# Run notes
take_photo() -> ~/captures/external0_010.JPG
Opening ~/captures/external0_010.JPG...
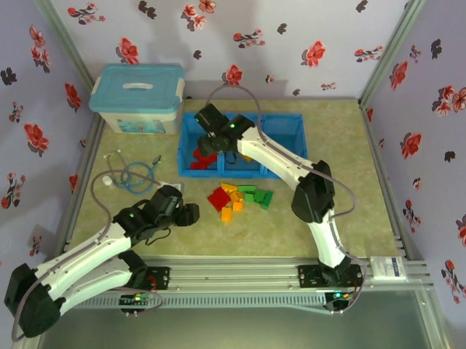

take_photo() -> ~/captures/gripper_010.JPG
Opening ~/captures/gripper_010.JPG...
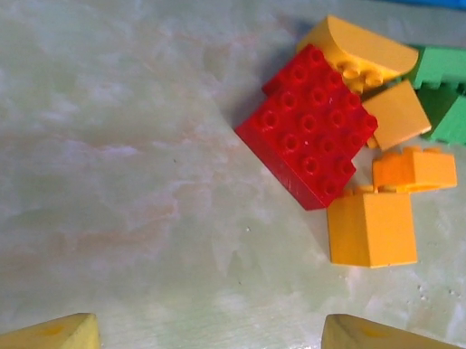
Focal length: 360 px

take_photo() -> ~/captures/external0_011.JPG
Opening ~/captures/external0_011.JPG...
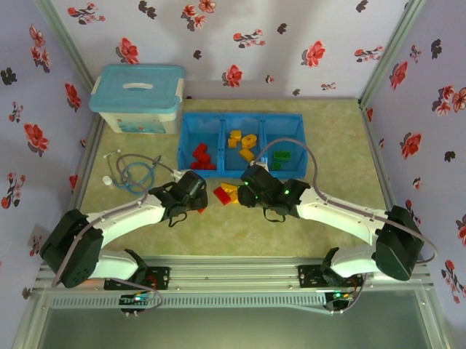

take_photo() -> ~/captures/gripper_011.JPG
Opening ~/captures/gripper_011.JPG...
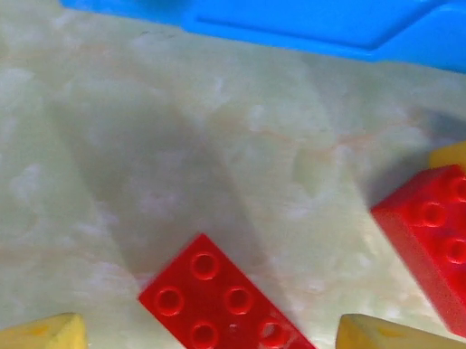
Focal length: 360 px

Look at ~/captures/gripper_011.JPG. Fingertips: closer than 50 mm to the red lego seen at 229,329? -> yes
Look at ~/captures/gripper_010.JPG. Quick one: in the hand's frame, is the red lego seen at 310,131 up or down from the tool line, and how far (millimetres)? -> Move 12 mm up.
